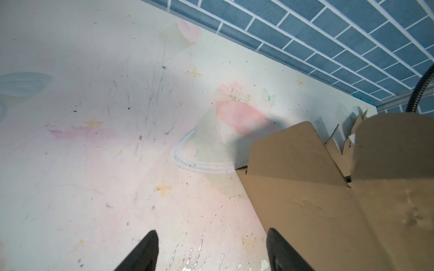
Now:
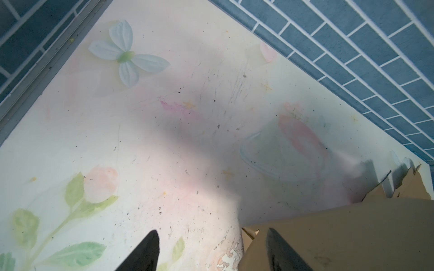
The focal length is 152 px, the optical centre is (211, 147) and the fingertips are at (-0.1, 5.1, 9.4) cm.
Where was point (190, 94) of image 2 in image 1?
[93, 109]
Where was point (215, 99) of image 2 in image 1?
[129, 106]
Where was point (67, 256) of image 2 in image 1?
out of view
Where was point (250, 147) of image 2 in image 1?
[186, 149]
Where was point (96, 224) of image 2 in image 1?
out of view
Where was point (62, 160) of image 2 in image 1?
out of view
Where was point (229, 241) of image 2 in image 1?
[179, 260]
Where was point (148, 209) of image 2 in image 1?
[63, 268]
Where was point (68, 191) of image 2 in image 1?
out of view
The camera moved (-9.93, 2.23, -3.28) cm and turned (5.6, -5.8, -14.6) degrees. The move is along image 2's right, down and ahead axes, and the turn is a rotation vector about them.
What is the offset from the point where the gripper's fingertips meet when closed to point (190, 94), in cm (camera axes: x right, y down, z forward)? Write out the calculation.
In image 1: (93, 109)
Lens distortion: small
Without the rotation = (93, 109) rotated by (-5.6, 5.8, 14.6) degrees = (129, 102)
Parallax in x = 129 - 190 = -61 px
Pixels from centre = 129 - 211 = -82 px
Depth = (focal length * move right - pixels from centre * move ahead) / parallax = (152 * (-9.93) - (-82) * (-3.28)) / (-61) = (-1509.36 - 268.96) / (-61) = -1778.32 / (-61) = 29.2 cm
Right of the camera ~ -3.9 cm
Down from the camera ~ -9.5 cm
Offset = (right, down, depth) - fingertips = (-3.9, -9.5, 29.2) - (-0.1, 5.1, 9.4) = (-3.8, -14.6, 19.8) cm
Would the fingertips close on that exact spot? no
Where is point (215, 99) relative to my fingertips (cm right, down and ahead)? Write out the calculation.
In image 1: (129, 106)
Lens distortion: small
Without the rotation = (129, 106) rotated by (-5.6, 5.8, 14.6) degrees = (160, 107)
Parallax in x = 160 - 215 = -55 px
Pixels from centre = 160 - 211 = -51 px
Depth = (focal length * move right - pixels from centre * move ahead) / parallax = (152 * (-9.93) - (-51) * (-3.28)) / (-55) = (-1509.36 - 167.28) / (-55) = -1676.64 / (-55) = 30.5 cm
Right of the camera ~ 0.9 cm
Down from the camera ~ -9.1 cm
Offset = (right, down, depth) - fingertips = (0.9, -9.1, 30.5) - (-0.1, 5.1, 9.4) = (1.0, -14.2, 21.1) cm
Would the fingertips close on that exact spot? no
